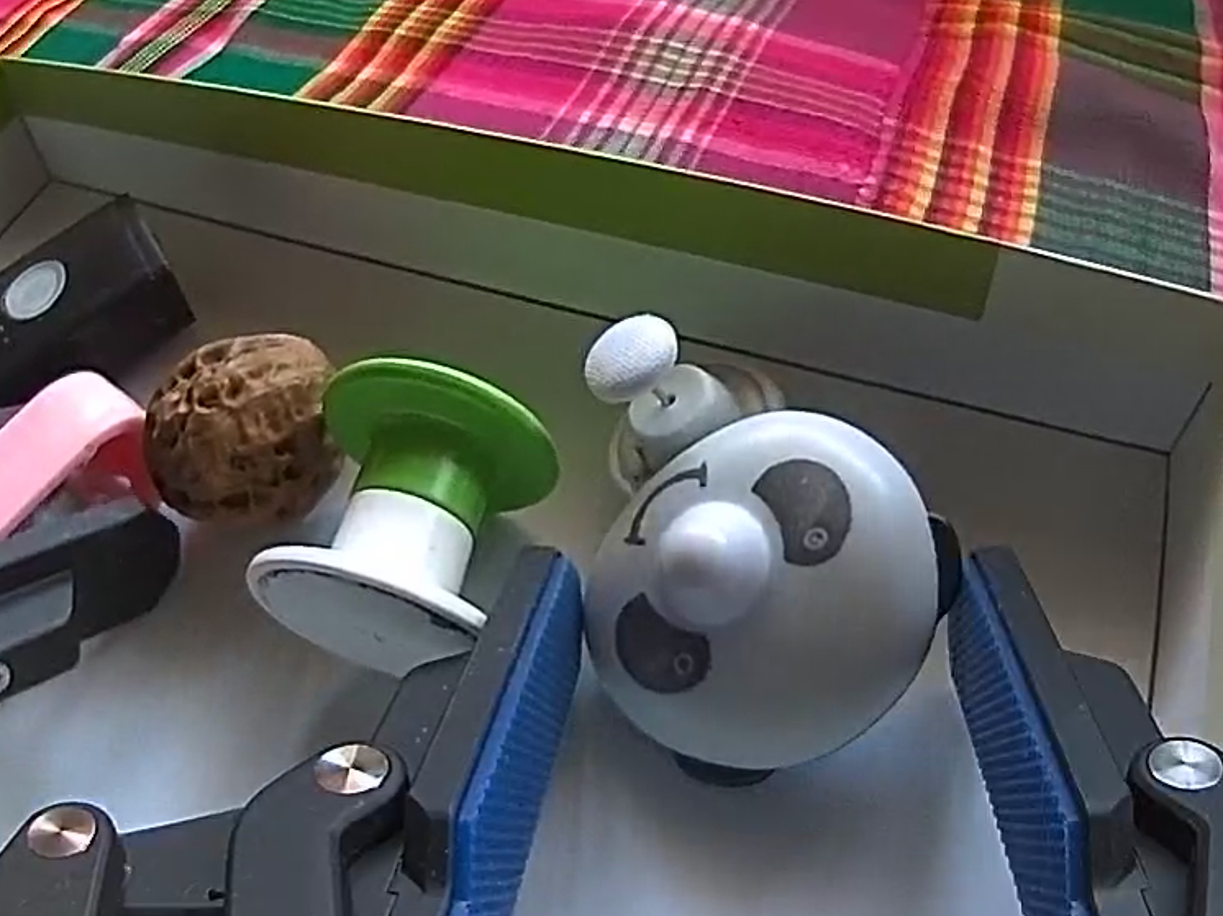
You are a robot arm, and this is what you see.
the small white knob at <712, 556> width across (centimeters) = 1.3
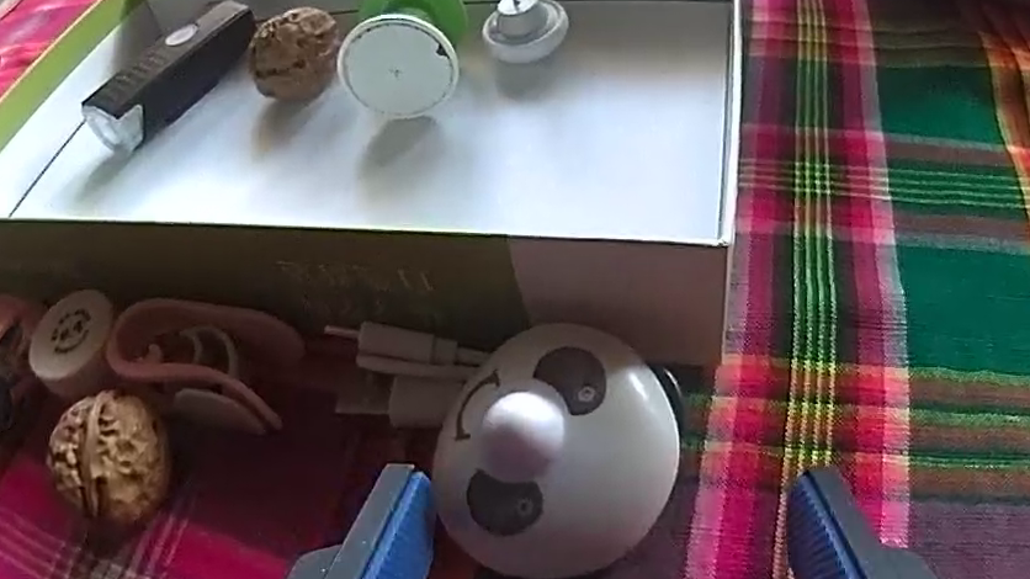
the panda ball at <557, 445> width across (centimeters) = 3.9
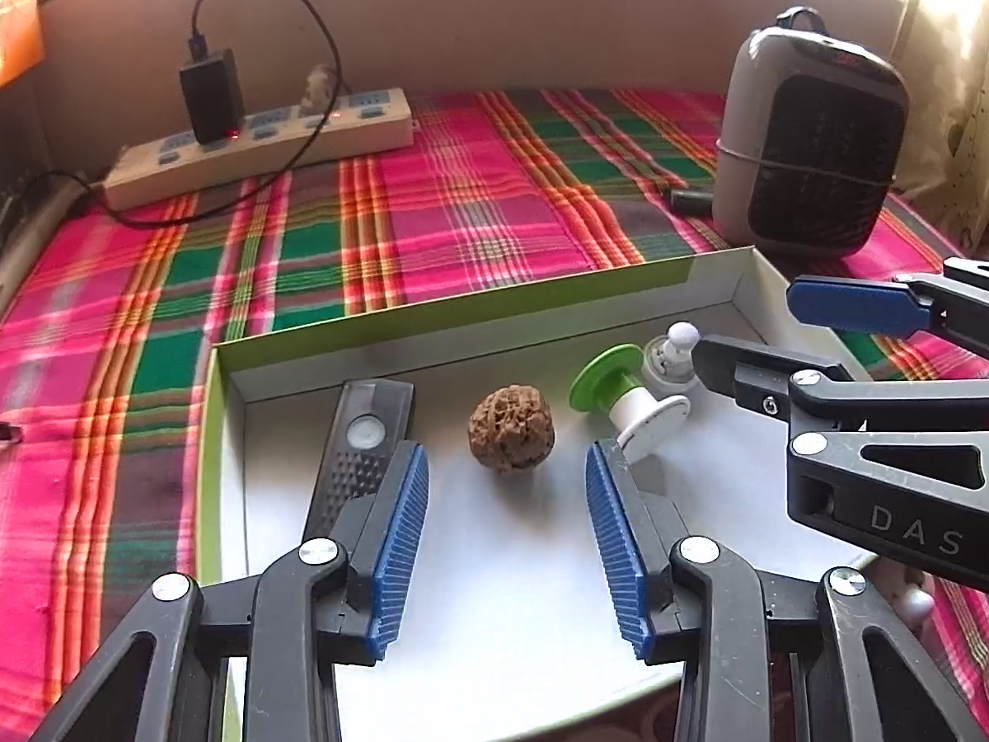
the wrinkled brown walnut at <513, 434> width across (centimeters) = 2.7
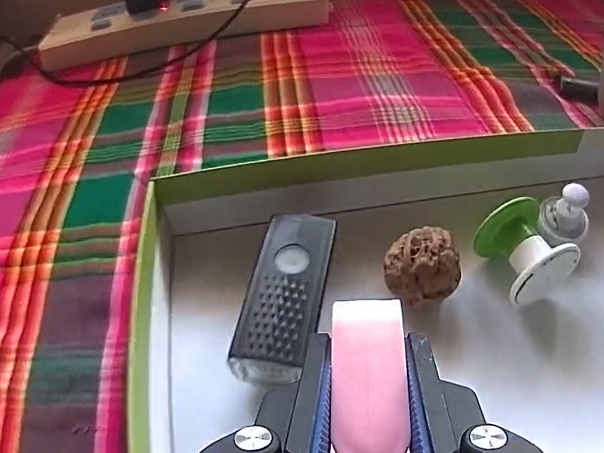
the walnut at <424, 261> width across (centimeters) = 2.7
